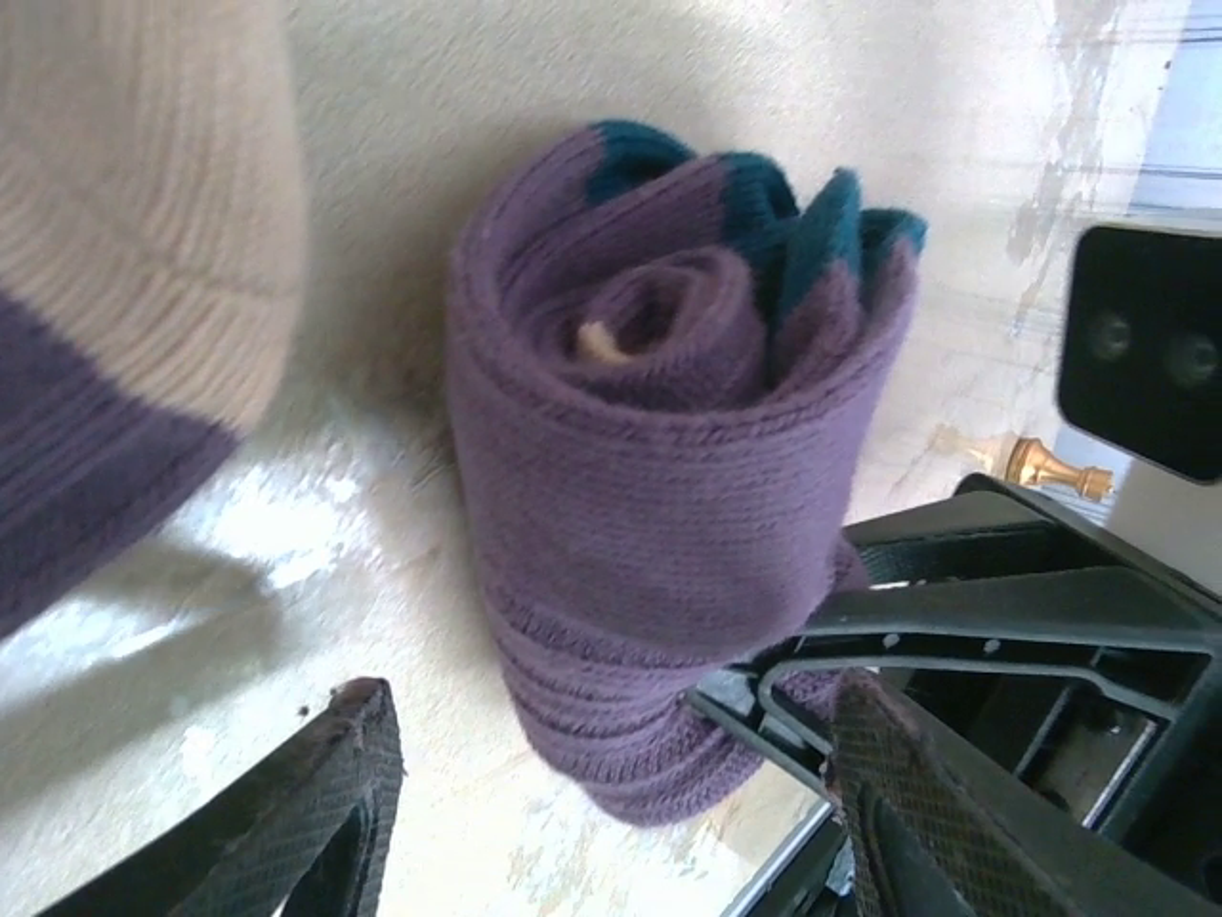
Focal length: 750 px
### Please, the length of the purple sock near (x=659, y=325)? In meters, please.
Roughly 0.104 m

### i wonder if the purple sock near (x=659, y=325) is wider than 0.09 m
No

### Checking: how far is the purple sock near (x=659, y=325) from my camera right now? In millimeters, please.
Roughly 97 mm

